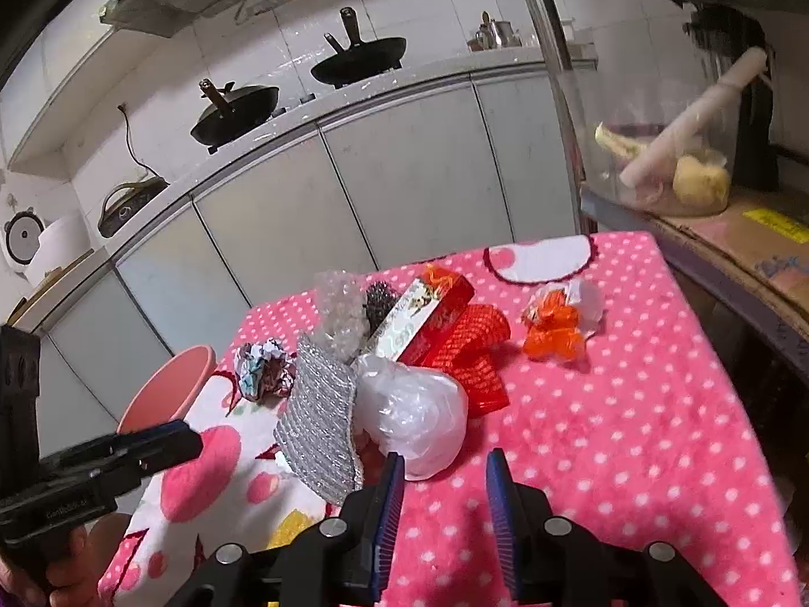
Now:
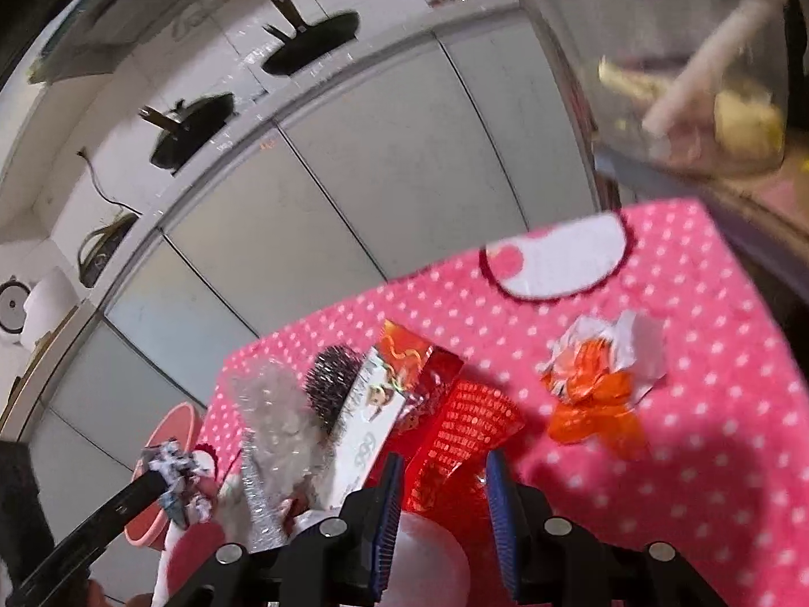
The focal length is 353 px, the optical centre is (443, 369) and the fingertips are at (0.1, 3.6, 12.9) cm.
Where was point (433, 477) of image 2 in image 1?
[450, 352]
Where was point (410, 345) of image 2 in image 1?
[445, 274]
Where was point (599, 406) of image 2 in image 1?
[557, 327]
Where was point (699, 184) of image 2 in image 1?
[651, 219]
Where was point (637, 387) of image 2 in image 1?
[584, 327]
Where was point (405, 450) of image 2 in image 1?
[429, 341]
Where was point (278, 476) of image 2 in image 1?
[334, 352]
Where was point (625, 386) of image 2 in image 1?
[574, 314]
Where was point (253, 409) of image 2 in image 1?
[333, 294]
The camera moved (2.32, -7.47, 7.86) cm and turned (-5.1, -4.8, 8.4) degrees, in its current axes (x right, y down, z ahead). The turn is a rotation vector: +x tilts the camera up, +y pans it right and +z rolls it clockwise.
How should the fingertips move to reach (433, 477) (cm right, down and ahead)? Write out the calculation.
Match in image 1: (450, 352)
Lens distortion: small
Without the rotation = (450, 352) rotated by (5.1, 4.8, -8.4) degrees = (475, 317)
Disparity in y = 317 - 477 = -160 px
Pixels from centre = 317 - 369 = -52 px
Depth = (focal length * move down - pixels from centre * move ahead) / disparity = (353 * (-7.47) - (-52) * 7.86) / (-160) = (-2636.91 - (-408.72)) / (-160) = -2228.19 / (-160) = 13.9 cm
Right of the camera = (x - centre x) * depth / focal length = (433 - 443) * 13.9 / 353 = -0.4 cm
Down from the camera = (y - centre y) * depth / focal length = (477 - 369) * 13.9 / 353 = 4.3 cm
Offset = (right, down, depth) - fingertips = (-0.4, 4.3, 13.9) - (0.1, 3.6, 12.9) = (-0.5, 0.7, 1.0) cm
Is that point where the fingertips would close? maybe
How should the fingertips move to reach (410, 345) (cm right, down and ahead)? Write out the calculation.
Match in image 1: (445, 274)
Lens distortion: small
Without the rotation = (445, 274) rotated by (5.1, 4.8, -8.4) degrees = (458, 238)
Disparity in y = 238 - 345 = -107 px
Pixels from centre = 238 - 369 = -131 px
Depth = (focal length * move down - pixels from centre * move ahead) / disparity = (353 * (-7.47) - (-131) * 7.86) / (-107) = (-2636.91 - (-1029.66)) / (-107) = -1607.25 / (-107) = 15.0 cm
Right of the camera = (x - centre x) * depth / focal length = (410 - 443) * 15.0 / 353 = -1.4 cm
Down from the camera = (y - centre y) * depth / focal length = (345 - 369) * 15.0 / 353 = -1.0 cm
Offset = (right, down, depth) - fingertips = (-1.4, -1.0, 15.0) - (0.1, 3.6, 12.9) = (-1.5, -4.6, 2.1) cm
Is that point where the fingertips would close? no
